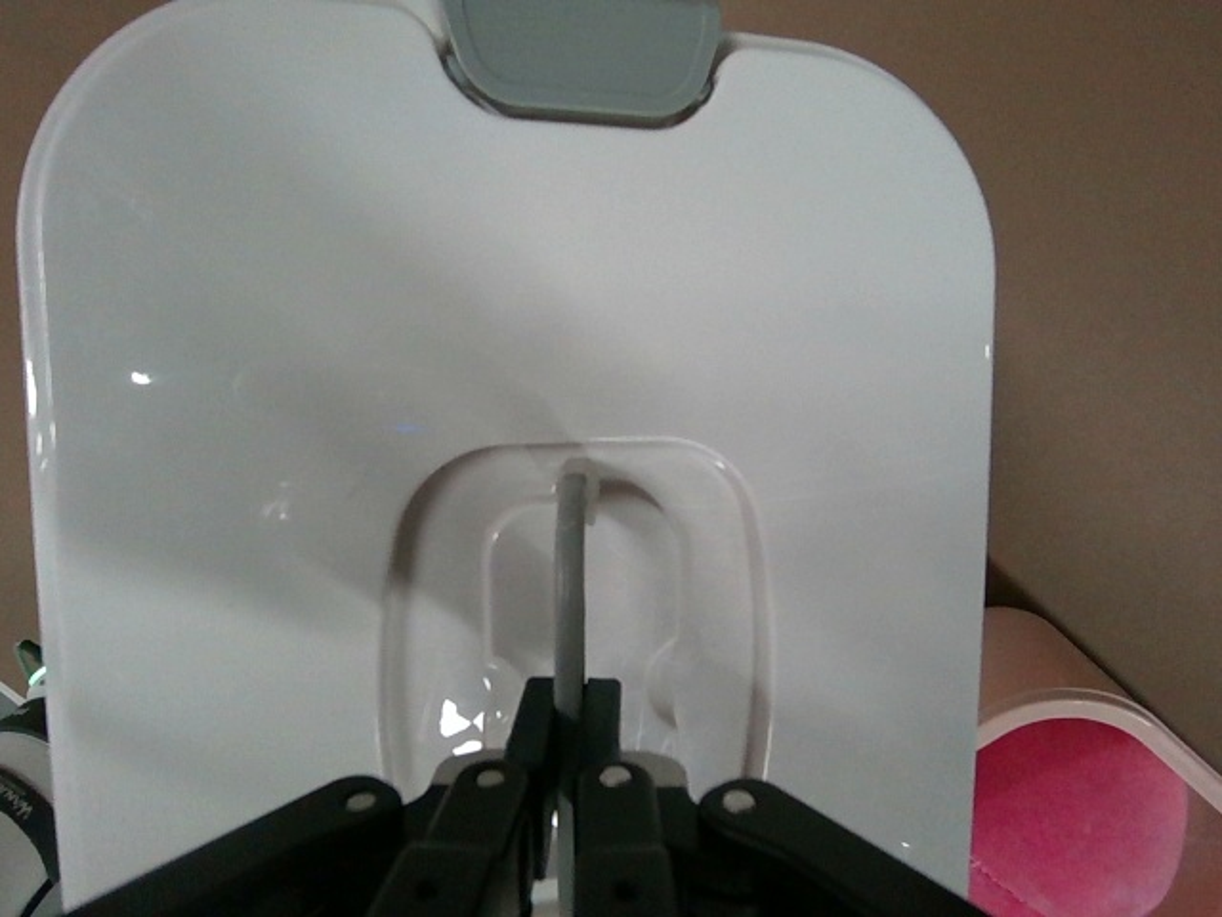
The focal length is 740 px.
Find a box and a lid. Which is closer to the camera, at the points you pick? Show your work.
Box: at (1068, 709), depth ≈ 36.5 cm
Lid: at (382, 287), depth ≈ 17.1 cm
Depths: 17.1 < 36.5
Answer: lid
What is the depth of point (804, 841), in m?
0.100
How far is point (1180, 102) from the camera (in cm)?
39.7
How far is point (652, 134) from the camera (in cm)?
17.7
